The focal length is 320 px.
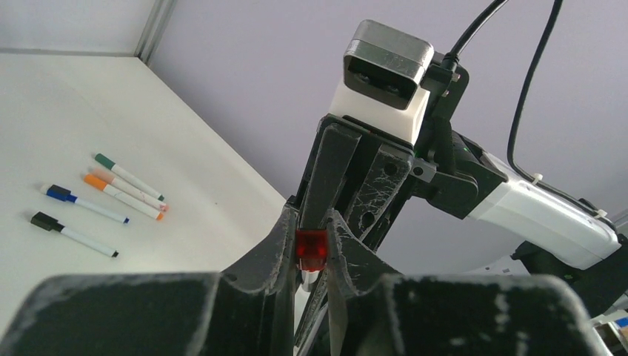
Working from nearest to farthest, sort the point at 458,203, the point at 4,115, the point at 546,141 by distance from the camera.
the point at 458,203
the point at 4,115
the point at 546,141

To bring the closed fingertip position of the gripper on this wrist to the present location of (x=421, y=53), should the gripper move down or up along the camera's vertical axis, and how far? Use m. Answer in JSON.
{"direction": "up", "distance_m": 0.080}

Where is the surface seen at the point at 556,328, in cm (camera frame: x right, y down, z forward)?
(2.4, 1.5, 3.1)

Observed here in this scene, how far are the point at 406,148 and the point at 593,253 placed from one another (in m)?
0.298

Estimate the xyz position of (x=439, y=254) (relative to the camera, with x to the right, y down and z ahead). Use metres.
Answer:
(0.289, 0.176, 0.739)

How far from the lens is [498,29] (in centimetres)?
57.1

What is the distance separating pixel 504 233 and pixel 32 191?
0.824 metres

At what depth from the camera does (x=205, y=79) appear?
789 millimetres

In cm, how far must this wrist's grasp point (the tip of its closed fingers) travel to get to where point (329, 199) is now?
4.5

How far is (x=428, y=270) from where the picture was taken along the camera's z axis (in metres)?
0.761

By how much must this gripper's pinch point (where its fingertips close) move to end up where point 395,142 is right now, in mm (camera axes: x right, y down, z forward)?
(52, -40, 50)

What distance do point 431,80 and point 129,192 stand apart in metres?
0.487

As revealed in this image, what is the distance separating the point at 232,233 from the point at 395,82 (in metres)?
0.481

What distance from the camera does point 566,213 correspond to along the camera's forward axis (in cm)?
31.7

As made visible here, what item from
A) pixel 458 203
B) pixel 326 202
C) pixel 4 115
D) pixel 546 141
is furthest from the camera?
pixel 546 141

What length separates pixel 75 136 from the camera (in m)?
0.509

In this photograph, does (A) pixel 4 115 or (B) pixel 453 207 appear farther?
(A) pixel 4 115

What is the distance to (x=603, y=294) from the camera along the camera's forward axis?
0.345m

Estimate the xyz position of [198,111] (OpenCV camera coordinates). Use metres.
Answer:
(-0.305, -0.175, 0.822)

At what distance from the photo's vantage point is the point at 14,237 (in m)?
0.368

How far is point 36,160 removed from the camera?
0.444 meters

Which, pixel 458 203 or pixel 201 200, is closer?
pixel 458 203

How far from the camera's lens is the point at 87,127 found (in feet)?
1.769

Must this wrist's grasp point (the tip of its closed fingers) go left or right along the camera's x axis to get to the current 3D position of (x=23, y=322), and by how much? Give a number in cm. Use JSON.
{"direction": "left", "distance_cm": 2.8}

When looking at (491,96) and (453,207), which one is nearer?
(453,207)

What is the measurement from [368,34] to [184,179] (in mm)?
519

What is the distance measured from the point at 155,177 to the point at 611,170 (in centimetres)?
82.7
